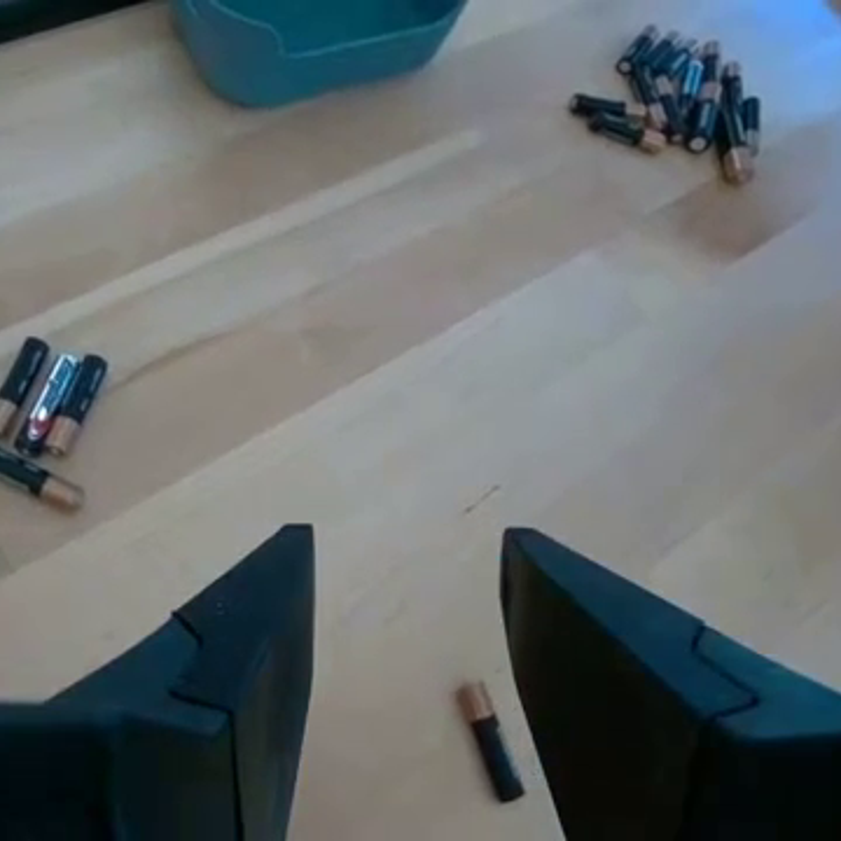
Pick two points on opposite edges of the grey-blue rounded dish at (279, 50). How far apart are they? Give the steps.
Actual size ≈ 13.0 cm
Edges: (190, 53), (435, 53)
Apparent size = 435 - 190 = 245 px
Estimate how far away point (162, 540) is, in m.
0.293
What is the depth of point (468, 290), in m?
0.367
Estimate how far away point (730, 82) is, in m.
0.455
